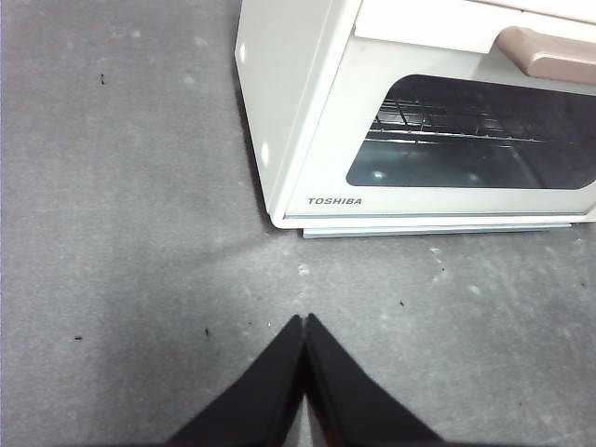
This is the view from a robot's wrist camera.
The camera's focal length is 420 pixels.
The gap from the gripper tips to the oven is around 15.7 centimeters.
